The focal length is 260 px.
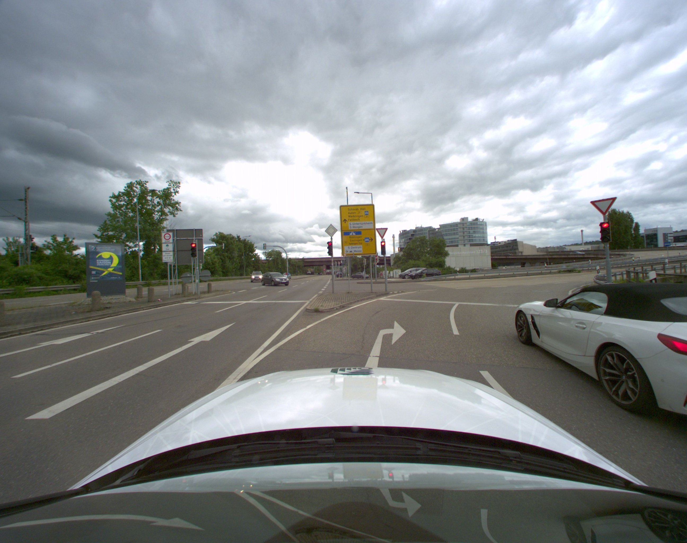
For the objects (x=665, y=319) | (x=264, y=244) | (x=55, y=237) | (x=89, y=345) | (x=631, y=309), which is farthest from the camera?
(x=264, y=244)

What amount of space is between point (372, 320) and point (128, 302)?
1243 cm

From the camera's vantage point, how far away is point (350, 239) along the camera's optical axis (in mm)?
16440

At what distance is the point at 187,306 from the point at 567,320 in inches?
540

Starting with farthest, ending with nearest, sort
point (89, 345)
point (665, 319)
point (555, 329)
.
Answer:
1. point (89, 345)
2. point (555, 329)
3. point (665, 319)

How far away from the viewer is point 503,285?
20.0 m

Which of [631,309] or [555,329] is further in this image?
[555,329]

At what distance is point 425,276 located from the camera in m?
30.2

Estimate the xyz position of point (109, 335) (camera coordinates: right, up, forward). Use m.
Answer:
(-6.10, -1.66, 6.57)

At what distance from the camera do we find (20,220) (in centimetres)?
2417

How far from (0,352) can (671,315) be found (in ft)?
35.8

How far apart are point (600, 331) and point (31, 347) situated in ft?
33.6

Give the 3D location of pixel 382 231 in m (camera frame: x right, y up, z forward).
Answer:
(2.28, 2.55, 17.34)

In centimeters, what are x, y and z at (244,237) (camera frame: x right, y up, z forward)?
(-2749, 858, 6785)

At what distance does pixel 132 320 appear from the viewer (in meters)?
8.66

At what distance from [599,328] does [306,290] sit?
18654mm

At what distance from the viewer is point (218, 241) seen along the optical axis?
54215 millimetres

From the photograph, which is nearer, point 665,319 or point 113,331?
point 665,319

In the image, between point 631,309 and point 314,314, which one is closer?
point 631,309

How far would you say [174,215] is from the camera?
35388mm

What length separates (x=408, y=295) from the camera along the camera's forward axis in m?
14.7

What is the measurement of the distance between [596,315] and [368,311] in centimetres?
676

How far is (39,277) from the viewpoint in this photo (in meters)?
20.6
